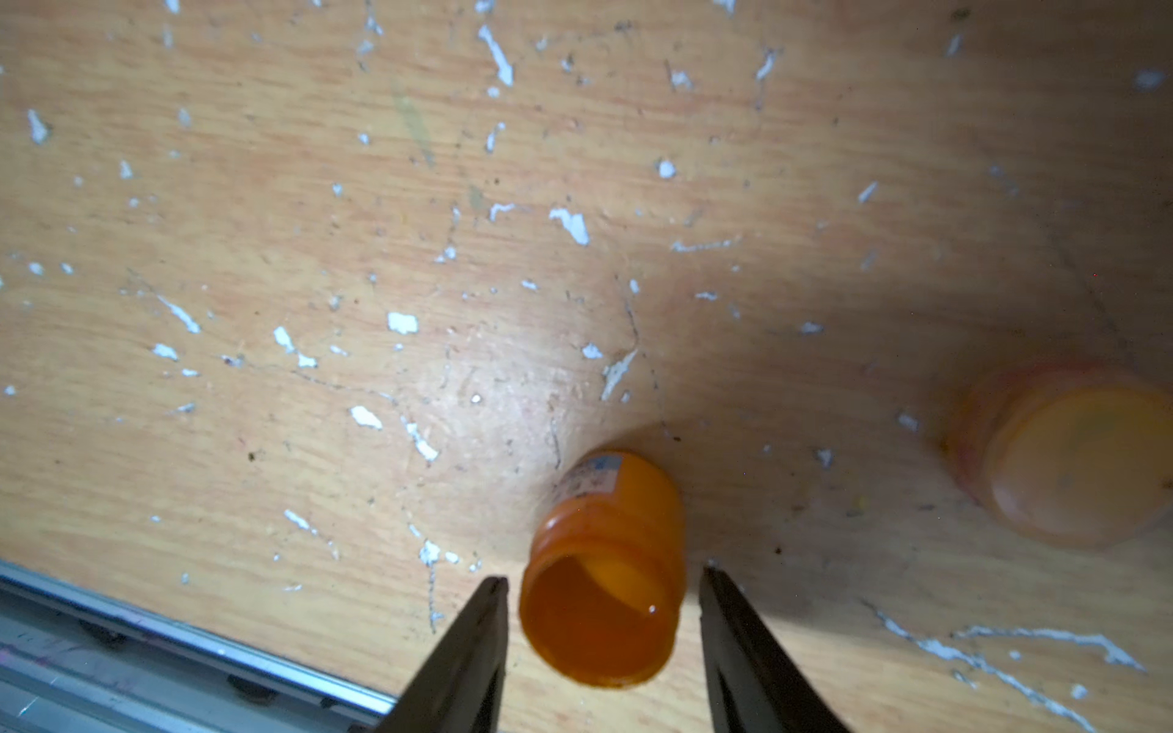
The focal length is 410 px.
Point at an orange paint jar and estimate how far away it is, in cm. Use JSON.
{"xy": [608, 523], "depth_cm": 7.9}
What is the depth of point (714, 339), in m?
0.09
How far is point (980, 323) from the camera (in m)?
0.08
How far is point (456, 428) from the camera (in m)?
0.11
